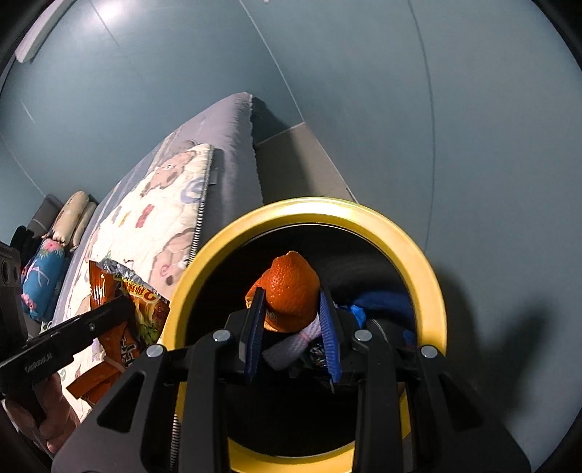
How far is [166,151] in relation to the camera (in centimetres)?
105.3

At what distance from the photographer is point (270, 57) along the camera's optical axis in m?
1.15

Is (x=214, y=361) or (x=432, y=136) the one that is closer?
(x=214, y=361)

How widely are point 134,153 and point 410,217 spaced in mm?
1962

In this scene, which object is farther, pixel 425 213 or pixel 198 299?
pixel 425 213

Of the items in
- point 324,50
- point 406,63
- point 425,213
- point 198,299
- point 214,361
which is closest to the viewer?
point 214,361

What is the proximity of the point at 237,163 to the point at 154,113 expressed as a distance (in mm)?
1266

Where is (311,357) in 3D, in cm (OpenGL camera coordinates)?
(3.3, -20.3, -33.4)

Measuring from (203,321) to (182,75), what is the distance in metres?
1.62

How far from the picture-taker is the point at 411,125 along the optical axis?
227 millimetres

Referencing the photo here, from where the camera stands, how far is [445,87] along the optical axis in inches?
5.01

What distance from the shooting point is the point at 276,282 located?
109 mm

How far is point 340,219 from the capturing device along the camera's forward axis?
0.684ft

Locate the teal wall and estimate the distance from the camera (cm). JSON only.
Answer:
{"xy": [473, 146], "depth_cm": 13.4}

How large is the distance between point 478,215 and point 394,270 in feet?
0.36

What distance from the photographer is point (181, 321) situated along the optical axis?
0.711ft

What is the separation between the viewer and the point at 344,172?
90.8 centimetres

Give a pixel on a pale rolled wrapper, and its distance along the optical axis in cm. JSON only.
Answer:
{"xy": [295, 346], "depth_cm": 32.4}

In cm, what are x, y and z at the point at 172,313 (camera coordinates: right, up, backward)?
(-13.6, -8.9, -21.8)
